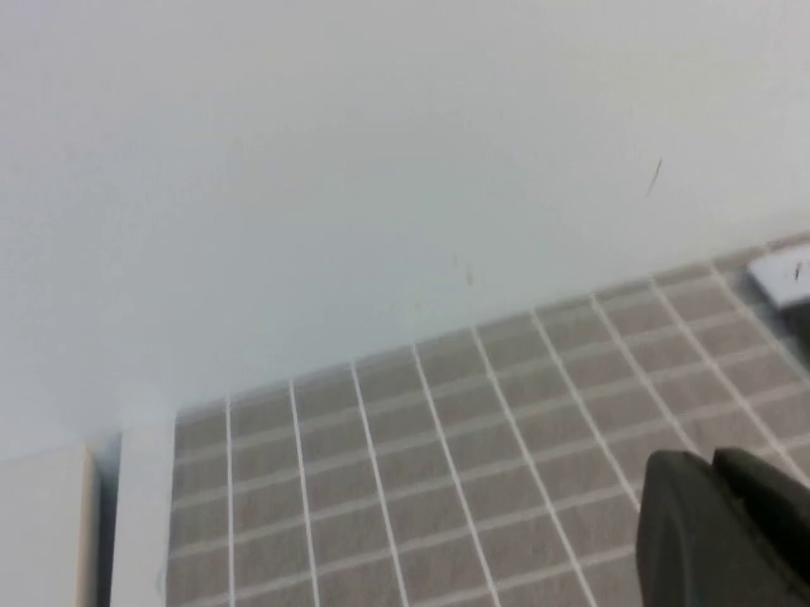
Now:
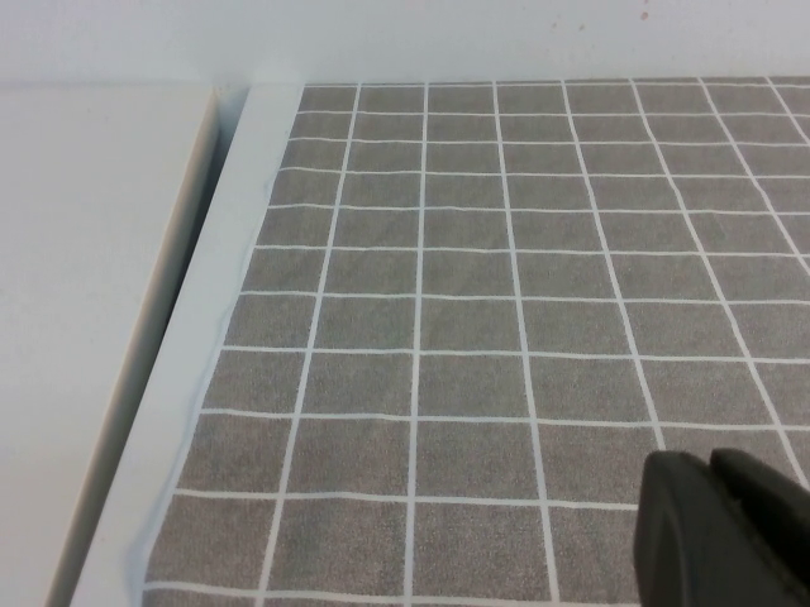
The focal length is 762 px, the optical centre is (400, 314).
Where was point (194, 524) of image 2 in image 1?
out of view
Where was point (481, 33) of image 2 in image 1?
[328, 330]
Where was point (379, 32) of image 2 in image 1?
[233, 355]
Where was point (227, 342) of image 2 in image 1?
out of view
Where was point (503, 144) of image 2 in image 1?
[375, 447]
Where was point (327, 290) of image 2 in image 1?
out of view
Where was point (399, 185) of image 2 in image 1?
[288, 534]
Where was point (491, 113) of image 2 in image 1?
[357, 406]
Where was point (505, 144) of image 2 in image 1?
[378, 446]
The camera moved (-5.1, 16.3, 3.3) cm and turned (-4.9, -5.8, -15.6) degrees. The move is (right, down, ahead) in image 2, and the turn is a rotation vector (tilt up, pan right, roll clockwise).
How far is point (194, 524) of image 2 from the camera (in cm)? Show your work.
Match in image 1: out of view, so can't triangulate
Estimated depth ≈ 29.0 cm
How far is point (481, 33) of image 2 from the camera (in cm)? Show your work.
Match in image 1: (328, 330)
Lens distortion: small
With the camera's turn undone = (328, 330) rotated by (4.9, 5.8, 15.6) degrees = (412, 256)
Disparity in y = 256 − 33 = 223 px
Pixels from centre = 256 − 314 = -58 px
Depth = (focal length × move down − pixels from centre × move ahead) ÷ disparity = (762 × 16.3 − (-58) × 3.3) ÷ 223 = (12420.6 − (-191.4)) ÷ 223 = 12612 ÷ 223 = 56.6 cm
